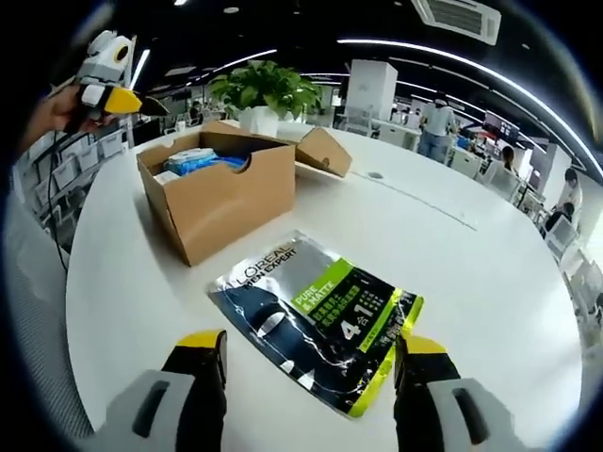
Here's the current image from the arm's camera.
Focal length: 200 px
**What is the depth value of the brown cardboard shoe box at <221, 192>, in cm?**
16.8 centimeters

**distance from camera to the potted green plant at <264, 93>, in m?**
0.474 meters

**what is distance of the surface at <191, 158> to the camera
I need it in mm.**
264 millimeters

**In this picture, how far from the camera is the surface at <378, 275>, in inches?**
7.3 inches

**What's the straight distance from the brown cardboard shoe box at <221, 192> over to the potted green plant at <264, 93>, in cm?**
51.5 centimeters

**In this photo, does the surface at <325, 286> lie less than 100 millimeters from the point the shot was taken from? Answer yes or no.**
no

